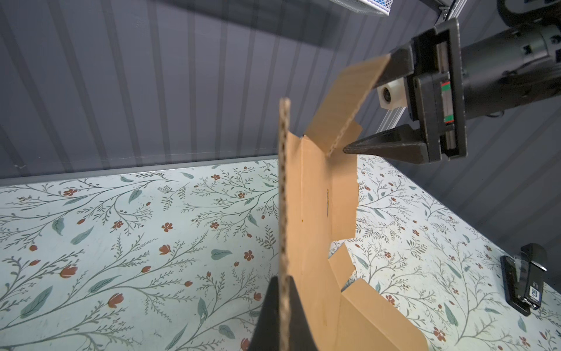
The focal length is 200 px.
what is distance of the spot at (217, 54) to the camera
15 in
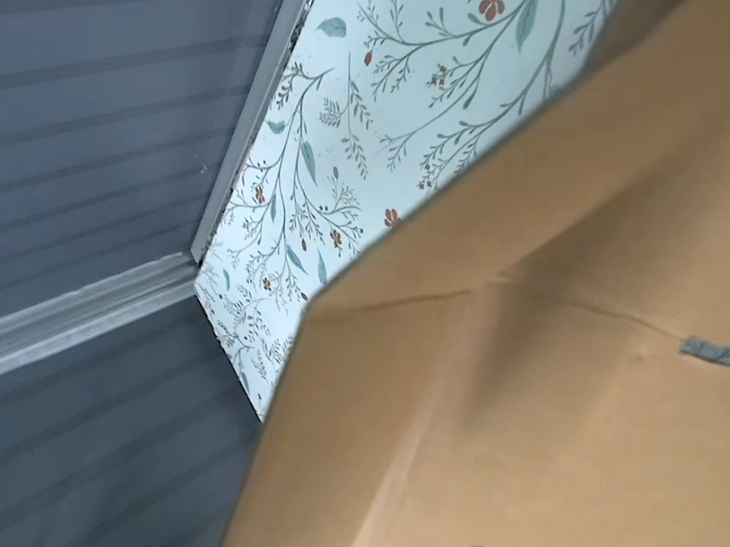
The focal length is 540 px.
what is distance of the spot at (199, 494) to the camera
25 in
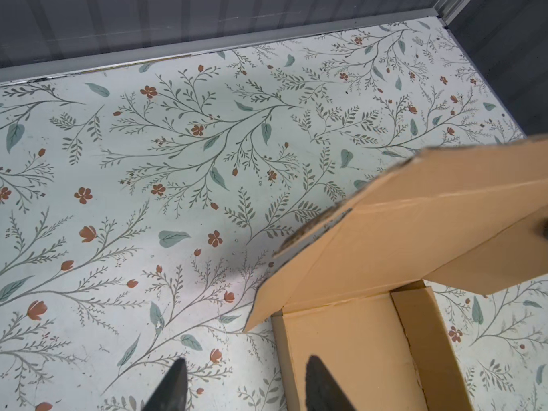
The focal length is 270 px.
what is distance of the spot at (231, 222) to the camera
12 in
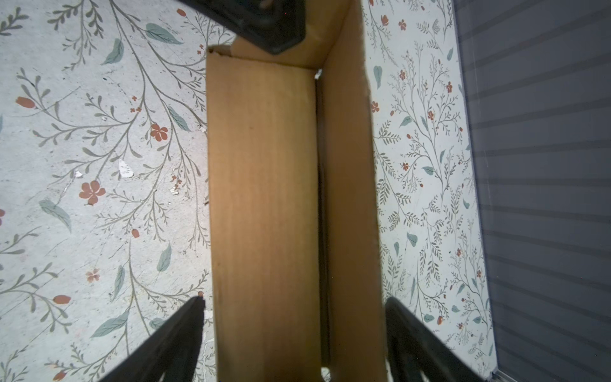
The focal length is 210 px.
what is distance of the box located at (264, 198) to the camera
4 in
